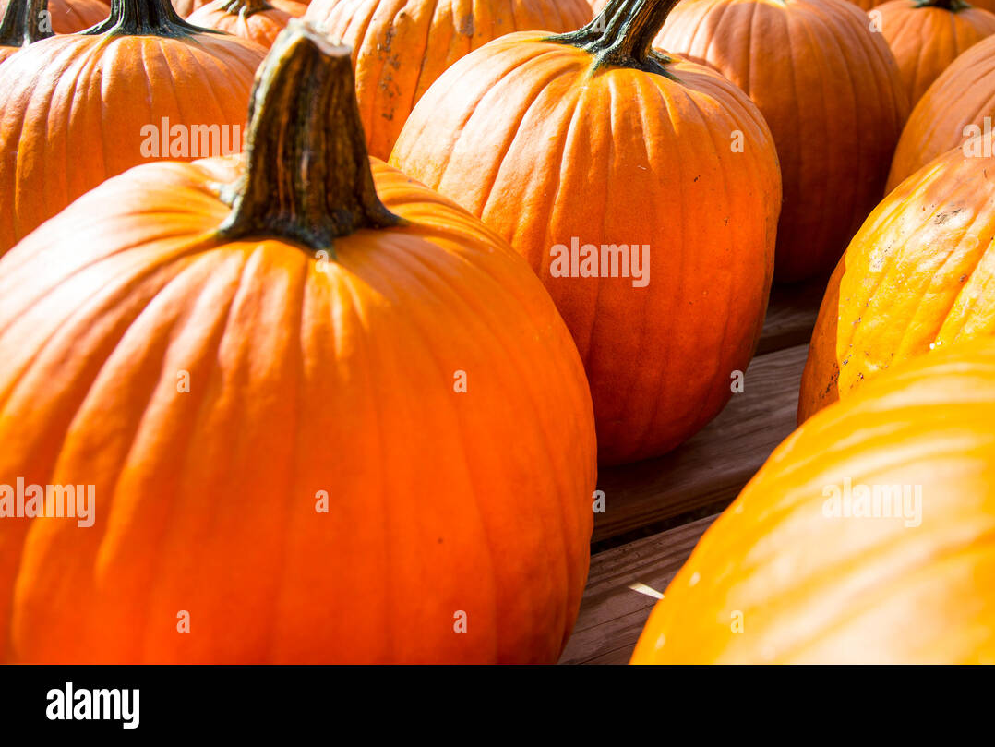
width (the dark green pumpkin stem located at <304, 150>) (centimetres): 5.4
real distance the wooden plank located at <707, 452> to the dark green pumpkin stem located at <304, 150> (centimetres): 37.8
physical length of the dark green pumpkin stem located at <304, 150> (centimetres): 10.0
